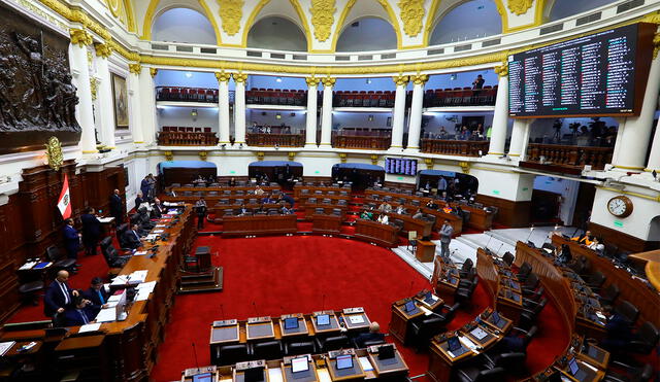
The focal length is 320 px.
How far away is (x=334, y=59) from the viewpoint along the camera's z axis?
20.2m

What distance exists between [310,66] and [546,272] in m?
16.8

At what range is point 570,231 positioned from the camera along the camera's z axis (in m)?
15.2

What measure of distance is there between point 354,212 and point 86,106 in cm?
1222

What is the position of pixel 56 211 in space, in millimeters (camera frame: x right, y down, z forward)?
(-8135, 613, 9477)

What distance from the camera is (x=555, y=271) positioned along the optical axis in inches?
348

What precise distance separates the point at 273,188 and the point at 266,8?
11.6 m

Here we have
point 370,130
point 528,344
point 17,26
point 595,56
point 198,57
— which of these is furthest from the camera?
point 370,130

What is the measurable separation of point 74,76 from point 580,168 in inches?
727

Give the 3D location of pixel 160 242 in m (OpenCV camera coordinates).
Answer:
(-4.96, 1.51, 9.32)

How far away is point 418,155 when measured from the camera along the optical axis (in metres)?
18.8

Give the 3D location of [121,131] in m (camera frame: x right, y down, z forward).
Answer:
(-10.47, -3.00, 15.98)

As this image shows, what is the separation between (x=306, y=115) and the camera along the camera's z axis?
2236 centimetres

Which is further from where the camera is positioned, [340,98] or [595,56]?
[340,98]

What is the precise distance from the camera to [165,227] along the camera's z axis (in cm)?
1073

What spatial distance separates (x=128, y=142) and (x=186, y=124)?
17.9 ft

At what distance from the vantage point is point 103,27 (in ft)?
42.8

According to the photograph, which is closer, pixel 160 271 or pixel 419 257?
pixel 160 271

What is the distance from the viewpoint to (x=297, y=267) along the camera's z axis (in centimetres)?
1088

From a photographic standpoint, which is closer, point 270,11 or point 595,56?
point 595,56

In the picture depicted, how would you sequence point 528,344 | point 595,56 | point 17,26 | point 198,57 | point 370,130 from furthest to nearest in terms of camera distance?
point 370,130
point 198,57
point 595,56
point 17,26
point 528,344

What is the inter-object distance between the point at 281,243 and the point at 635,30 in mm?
13489

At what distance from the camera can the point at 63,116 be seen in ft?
32.4
